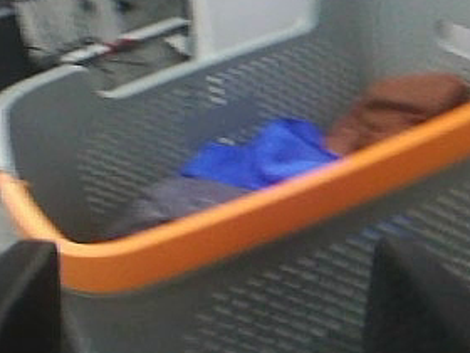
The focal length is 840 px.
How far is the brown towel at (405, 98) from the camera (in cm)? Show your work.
True span ≈ 12.6 cm
Endpoints: (326, 136), (457, 75)
Span in pixels = √((457 - 326)² + (136 - 75)²) = 145 px
Distance = focal length × true span / span in pixels = 840 × 12.6 / 145 = 73.0 cm
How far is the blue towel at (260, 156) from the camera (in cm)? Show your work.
True span ≈ 11.6 cm
Endpoints: (199, 178), (323, 135)
Span in pixels = √((323 - 199)² + (178 - 135)²) = 131 px
Distance = focal length × true span / span in pixels = 840 × 11.6 / 131 = 74.4 cm
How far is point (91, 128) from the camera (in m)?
0.688
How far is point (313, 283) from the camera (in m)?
0.482
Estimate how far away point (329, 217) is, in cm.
46.0
